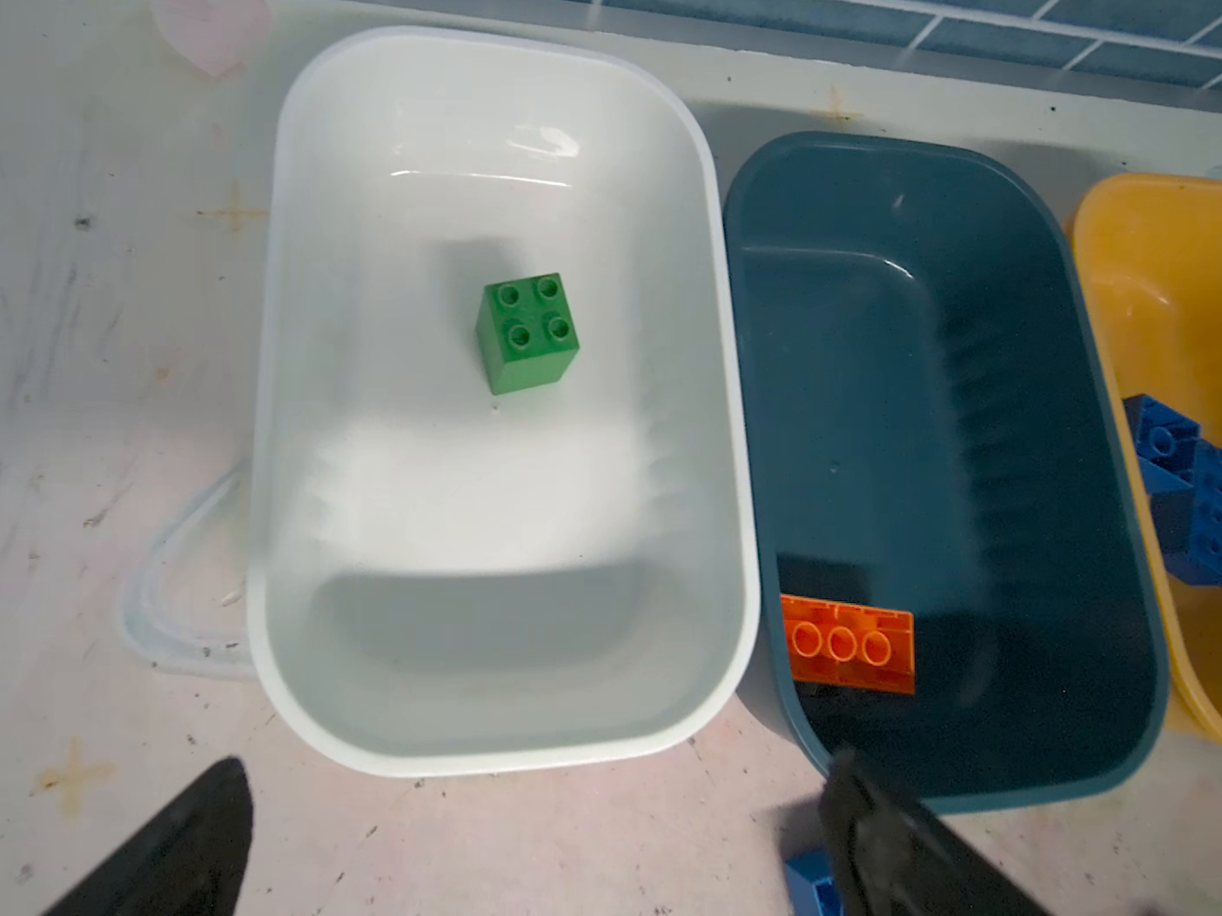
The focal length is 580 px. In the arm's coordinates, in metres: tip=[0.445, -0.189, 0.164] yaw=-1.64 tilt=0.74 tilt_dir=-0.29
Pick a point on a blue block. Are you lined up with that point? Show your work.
Blue block: pixel (1197, 483)
Going straight down, the gripper lands at: (453, 673)
Error right in the picture ~ 0.365 m
Error up in the picture ~ 0.078 m
Picture right, in the arm's axes = (cos(yaw), sin(yaw)) = (cos(-1.64), sin(-1.64)) = (-0.069, -0.998)
Picture up, in the arm's axes = (-sin(yaw), cos(yaw)) = (0.998, -0.069)
Move = error right * picture right + error up * picture up = 0.365 * (-0.069, -0.998) + 0.078 * (0.998, -0.069) = (0.053, -0.370) m
New position = tip + move = (0.445, -0.189) + (0.053, -0.370) = (0.498, -0.559) m
Length of the move = sqrt(0.053**2 + (-0.370)**2) = 0.374 m
Lined up (within 0.02 m)? 0.374 >= 0.02, so no
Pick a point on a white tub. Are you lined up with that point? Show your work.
White tub: pixel (506, 573)
Going straight down, the gripper lands at: (453, 673)
Error right in the picture ~ 0.022 m
Error up in the picture ~ 0.037 m
Picture right, in the arm's axes = (cos(yaw), sin(yaw)) = (cos(-1.64), sin(-1.64)) = (-0.069, -0.998)
Picture up, in the arm's axes = (-sin(yaw), cos(yaw)) = (0.998, -0.069)
Move = error right * picture right + error up * picture up = 0.022 * (-0.069, -0.998) + 0.037 * (0.998, -0.069) = (0.035, -0.025) m
New position = tip + move = (0.445, -0.189) + (0.035, -0.025) = (0.480, -0.214) m
Length of the move = sqrt(0.035**2 + (-0.025)**2) = 0.043 m
Lined up (within 0.02 m)? 0.043 >= 0.02, so no
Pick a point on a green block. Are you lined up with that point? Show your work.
Green block: pixel (524, 323)
Going straight down, the gripper lands at: (453, 673)
Error right in the picture ~ 0.019 m
Error up in the picture ~ 0.124 m
Picture right, in the arm's axes = (cos(yaw), sin(yaw)) = (cos(-1.64), sin(-1.64)) = (-0.069, -0.998)
Picture up, in the arm's axes = (-sin(yaw), cos(yaw)) = (0.998, -0.069)
Move = error right * picture right + error up * picture up = 0.019 * (-0.069, -0.998) + 0.124 * (0.998, -0.069) = (0.122, -0.028) m
New position = tip + move = (0.445, -0.189) + (0.122, -0.028) = (0.567, -0.217) m
Length of the move = sqrt(0.122**2 + (-0.028)**2) = 0.125 m
Lined up (within 0.02 m)? 0.125 >= 0.02, so no
